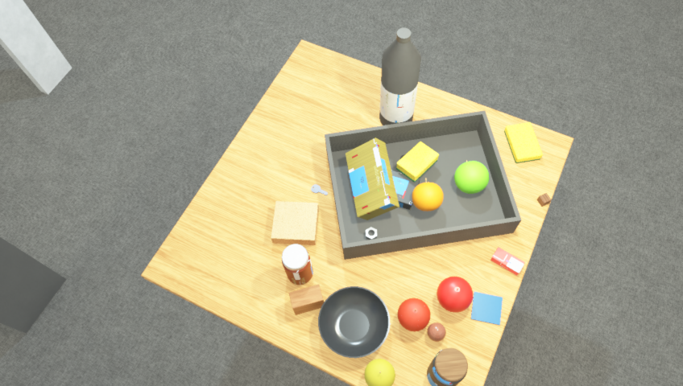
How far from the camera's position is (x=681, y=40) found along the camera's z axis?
2.395 m

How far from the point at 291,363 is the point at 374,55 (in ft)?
4.480

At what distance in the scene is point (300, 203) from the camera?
129.1 cm

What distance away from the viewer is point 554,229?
79.38 inches

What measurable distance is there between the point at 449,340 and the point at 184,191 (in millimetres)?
1334

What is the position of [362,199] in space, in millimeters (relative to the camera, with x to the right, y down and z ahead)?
(48, 14, 1268)

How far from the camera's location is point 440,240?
1.239 meters

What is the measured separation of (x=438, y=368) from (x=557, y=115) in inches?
61.48

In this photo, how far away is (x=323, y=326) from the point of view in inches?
45.81

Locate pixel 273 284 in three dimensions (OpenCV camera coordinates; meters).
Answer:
(-0.155, 0.208, 1.237)

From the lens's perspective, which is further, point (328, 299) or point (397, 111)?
point (397, 111)

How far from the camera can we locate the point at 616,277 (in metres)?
1.926

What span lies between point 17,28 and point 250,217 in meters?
1.491

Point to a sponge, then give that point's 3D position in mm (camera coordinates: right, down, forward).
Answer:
[523, 142], at (452, -125, 1353)

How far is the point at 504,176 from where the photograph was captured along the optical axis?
49.43 inches

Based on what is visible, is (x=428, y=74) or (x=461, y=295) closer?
(x=461, y=295)

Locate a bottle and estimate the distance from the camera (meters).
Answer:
(399, 80), 1.224 meters

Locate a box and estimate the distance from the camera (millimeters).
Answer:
[507,260], 1221 millimeters

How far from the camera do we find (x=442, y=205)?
51.47 inches

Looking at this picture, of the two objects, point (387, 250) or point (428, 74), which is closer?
point (387, 250)

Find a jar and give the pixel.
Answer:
(297, 264)
